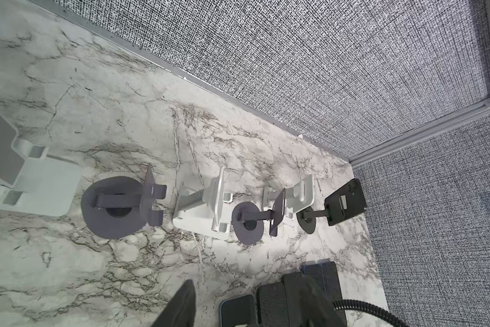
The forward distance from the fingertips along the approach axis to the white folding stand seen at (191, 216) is 22 centimetres.
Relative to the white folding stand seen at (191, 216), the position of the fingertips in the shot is lower.
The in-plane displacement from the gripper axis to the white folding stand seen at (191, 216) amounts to 9 centimetres left and 13 centimetres down.
